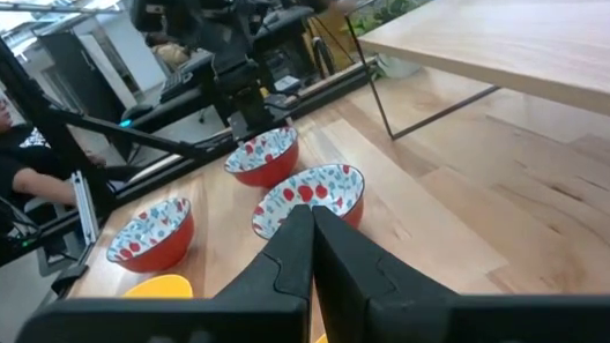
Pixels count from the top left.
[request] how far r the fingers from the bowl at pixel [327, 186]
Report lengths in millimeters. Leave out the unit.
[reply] 310
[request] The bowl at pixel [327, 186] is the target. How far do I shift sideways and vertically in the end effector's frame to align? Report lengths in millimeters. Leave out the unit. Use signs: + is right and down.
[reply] (48, 124)
